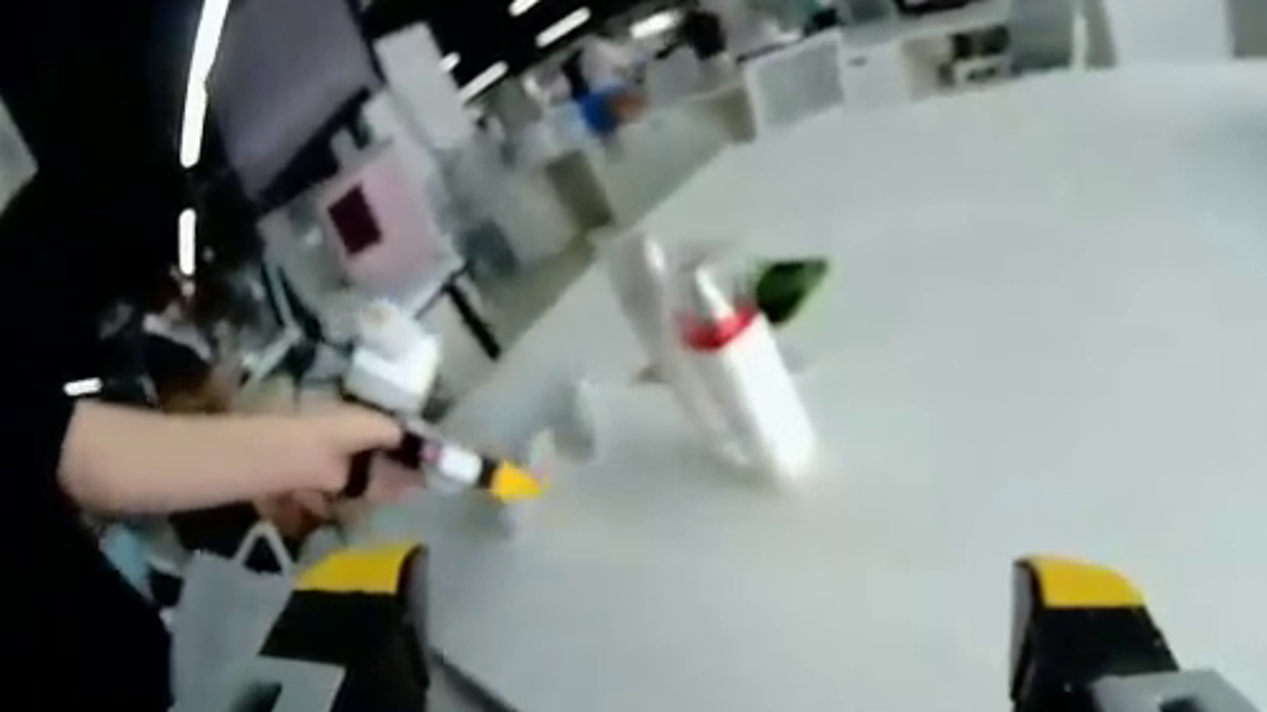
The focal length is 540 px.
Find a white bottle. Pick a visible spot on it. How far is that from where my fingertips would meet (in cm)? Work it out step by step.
Where the fingertips would meet: pixel (762, 533), depth: about 12.8 cm
White bottle: pixel (733, 356), depth: about 29.1 cm
Ahead = object depth - fingertip depth = 29.1 - 12.8 = 16.3 cm
Right of the fingertips: about -0.3 cm
Down from the fingertips: about -3.2 cm
Total distance = sqrt(ahead^2 + right^2 + down^2) = sqrt(16.3^2 + (-0.3)^2 + (-3.2)^2) = 16.6 cm
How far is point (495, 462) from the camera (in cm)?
36.3
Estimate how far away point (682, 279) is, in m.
0.287
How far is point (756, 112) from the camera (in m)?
1.825
